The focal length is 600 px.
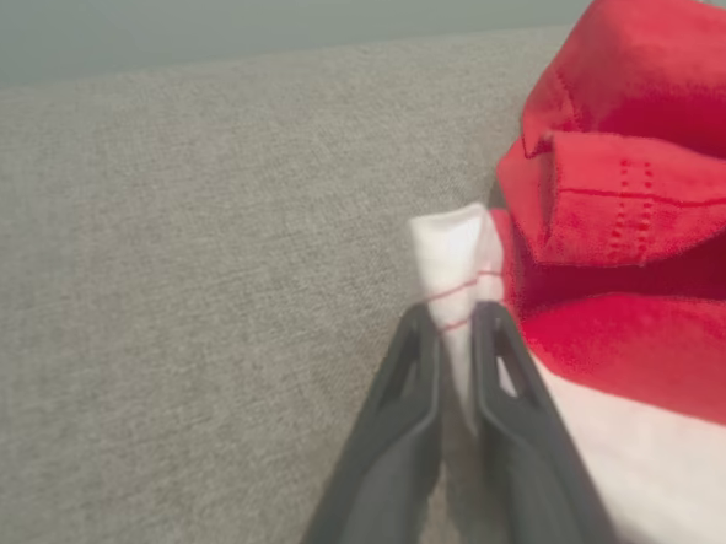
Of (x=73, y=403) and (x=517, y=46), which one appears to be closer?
(x=73, y=403)

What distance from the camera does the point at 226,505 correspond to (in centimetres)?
10.5

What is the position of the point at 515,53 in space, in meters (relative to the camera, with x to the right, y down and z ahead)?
(0.061, -0.088, 0.236)

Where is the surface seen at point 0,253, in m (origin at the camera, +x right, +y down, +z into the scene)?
(-0.082, -0.004, 0.153)

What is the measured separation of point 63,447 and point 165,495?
0.070 feet

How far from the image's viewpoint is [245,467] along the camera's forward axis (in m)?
0.11

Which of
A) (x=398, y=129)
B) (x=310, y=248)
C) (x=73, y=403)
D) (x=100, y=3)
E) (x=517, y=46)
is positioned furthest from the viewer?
(x=100, y=3)

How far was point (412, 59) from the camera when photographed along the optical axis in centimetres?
23.3

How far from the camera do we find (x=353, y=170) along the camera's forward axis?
17.6 centimetres

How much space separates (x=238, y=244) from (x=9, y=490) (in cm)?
6.8

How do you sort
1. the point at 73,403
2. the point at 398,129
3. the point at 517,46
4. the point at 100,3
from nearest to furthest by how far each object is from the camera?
1. the point at 73,403
2. the point at 398,129
3. the point at 517,46
4. the point at 100,3

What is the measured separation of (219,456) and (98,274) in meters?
0.06

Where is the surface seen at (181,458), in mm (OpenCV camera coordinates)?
(-31, 33, 111)

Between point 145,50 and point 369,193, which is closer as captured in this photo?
point 369,193

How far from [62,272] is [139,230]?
0.065 feet

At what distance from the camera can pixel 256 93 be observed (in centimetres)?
21.3

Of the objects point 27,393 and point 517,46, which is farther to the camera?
point 517,46

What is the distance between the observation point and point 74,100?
21.0 centimetres

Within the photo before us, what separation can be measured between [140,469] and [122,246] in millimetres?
61

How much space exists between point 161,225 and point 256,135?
0.05 meters

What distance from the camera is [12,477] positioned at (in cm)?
11.0

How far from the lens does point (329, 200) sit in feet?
0.54

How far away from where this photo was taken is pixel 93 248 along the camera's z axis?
0.15m
